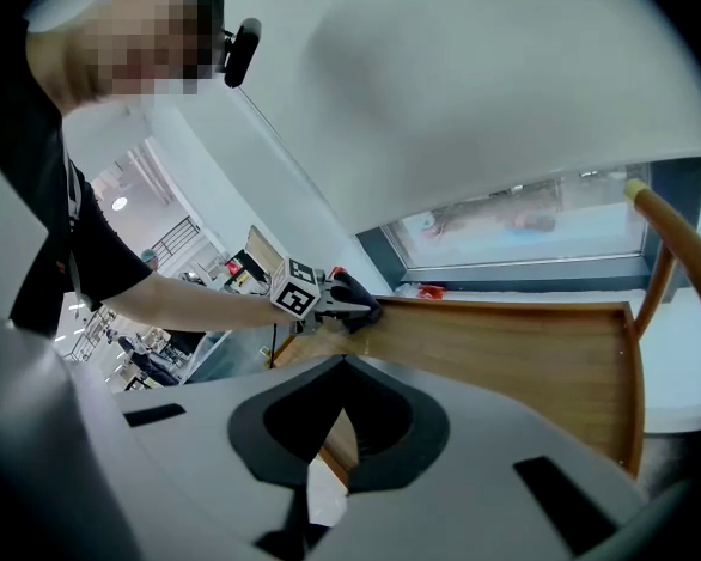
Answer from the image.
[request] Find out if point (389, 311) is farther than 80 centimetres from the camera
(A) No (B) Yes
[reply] (A)
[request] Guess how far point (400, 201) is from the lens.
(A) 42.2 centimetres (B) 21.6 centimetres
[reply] (A)
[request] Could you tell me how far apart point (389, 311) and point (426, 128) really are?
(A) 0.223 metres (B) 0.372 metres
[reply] (B)
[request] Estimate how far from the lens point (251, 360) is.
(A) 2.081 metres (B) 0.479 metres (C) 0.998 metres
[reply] (B)
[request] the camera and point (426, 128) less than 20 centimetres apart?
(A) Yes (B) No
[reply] (B)
